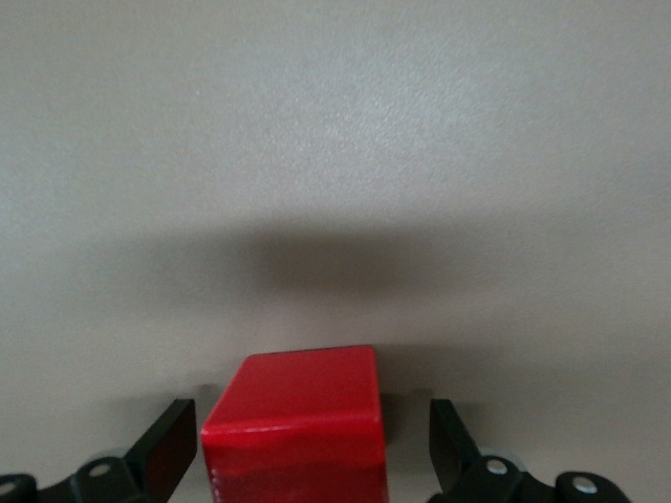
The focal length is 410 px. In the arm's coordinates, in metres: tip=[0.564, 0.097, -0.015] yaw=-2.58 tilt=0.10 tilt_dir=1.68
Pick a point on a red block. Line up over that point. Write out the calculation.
Red block: at (291, 434)
Where the gripper would land: (313, 409)
Error right in the image ≈ 0.001 m
Error up in the image ≈ 0.026 m, ignoring height (the point only appears below the landing spot because of the viewpoint)
Image right, in the arm's axes = (cos(yaw), sin(yaw)) = (cos(-2.58), sin(-2.58)) = (-0.846, -0.533)
Image up, in the arm's axes = (-sin(yaw), cos(yaw)) = (0.533, -0.846)
Move = error right × image right + error up × image up = 0.001 × (-0.846, -0.533) + 0.026 × (0.533, -0.846) = (0.013, -0.023) m
Target = tip + move = (0.564, 0.097) + (0.013, -0.023) = (0.577, 0.074) m
Length of the move = √(0.013² + (-0.023)²) = 0.026 m
Lined up before moving (within 0.02 m)? 0.026 ≥ 0.02, so no
